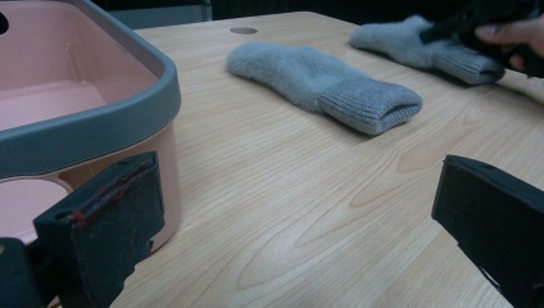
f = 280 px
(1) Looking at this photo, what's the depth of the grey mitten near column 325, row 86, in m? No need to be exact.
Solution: Around 0.27 m.
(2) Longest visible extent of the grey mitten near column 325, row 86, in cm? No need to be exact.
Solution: Roughly 21 cm at its longest.
